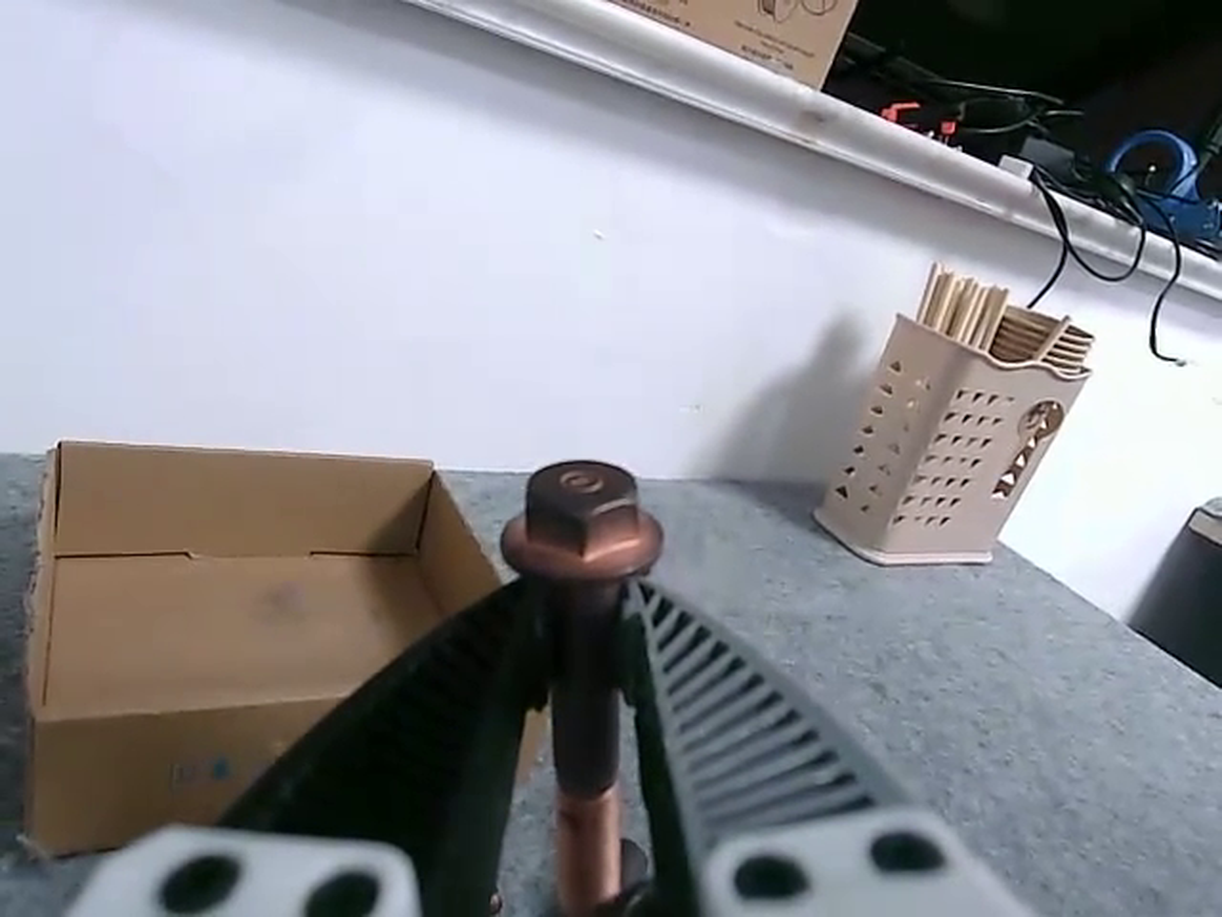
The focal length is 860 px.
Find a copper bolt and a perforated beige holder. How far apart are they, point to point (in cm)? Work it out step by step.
Copper bolt: pixel (581, 533), depth: about 12.2 cm
Perforated beige holder: pixel (953, 447), depth: about 56.6 cm
Offset in the image plane: about 23.0 cm
Depth offset = 56.6 - 12.2 = 44.4 cm
Distance = sqrt(offset in the image plane^2 + depth offset^2) = sqrt(23.0^2 + 44.4^2) = 50.0 cm
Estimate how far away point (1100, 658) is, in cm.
55.2
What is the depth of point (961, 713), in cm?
44.2
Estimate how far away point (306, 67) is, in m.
0.388
